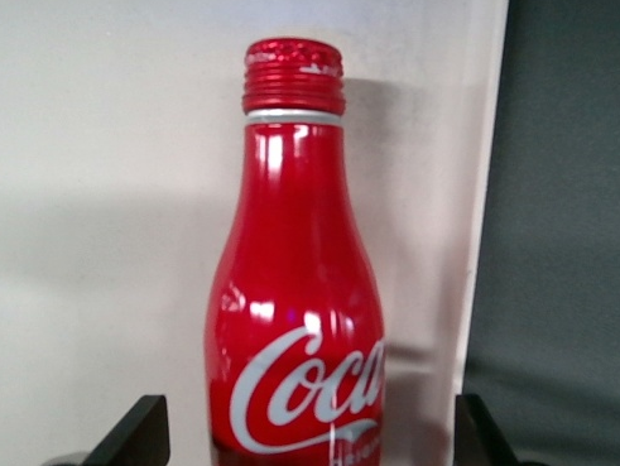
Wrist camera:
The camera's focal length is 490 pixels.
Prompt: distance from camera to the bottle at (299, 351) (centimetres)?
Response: Roughly 11.9 cm.

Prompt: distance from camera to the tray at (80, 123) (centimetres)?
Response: Roughly 18.1 cm.

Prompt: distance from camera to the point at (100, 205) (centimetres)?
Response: Roughly 18.3 cm.

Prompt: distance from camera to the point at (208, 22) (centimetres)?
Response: Roughly 16.8 cm.

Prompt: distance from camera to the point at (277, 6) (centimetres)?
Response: Roughly 16.3 cm.

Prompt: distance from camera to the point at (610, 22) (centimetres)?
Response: Roughly 14.7 cm.

